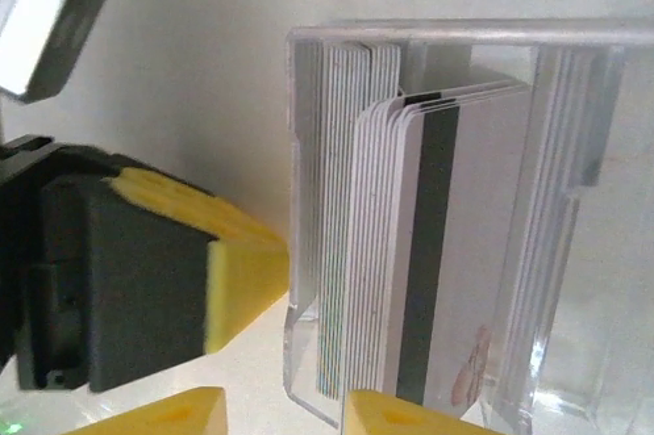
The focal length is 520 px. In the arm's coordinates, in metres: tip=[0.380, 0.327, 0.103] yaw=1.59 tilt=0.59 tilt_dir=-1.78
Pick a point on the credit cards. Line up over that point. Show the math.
Credit cards: pixel (386, 251)
Going straight down, the gripper lands at: (352, 343)
Gap right in the image ~ 0.005 m
Gap up in the image ~ 0.024 m
Image right, in the arm's axes = (cos(yaw), sin(yaw)) = (cos(1.59), sin(1.59)) = (-0.019, 1.000)
Image up, in the arm's axes = (-sin(yaw), cos(yaw)) = (-1.000, -0.019)
Move = gap right * image right + gap up * image up = 0.005 * (-0.019, 1.000) + 0.024 * (-1.000, -0.019) = (-0.024, 0.005) m
New position = tip + move = (0.380, 0.327) + (-0.024, 0.005) = (0.356, 0.332) m
Length of the move = sqrt((-0.024)**2 + 0.005**2) = 0.025 m
Lined up before the move (within 0.02 m)? 0.025 >= 0.02, so no
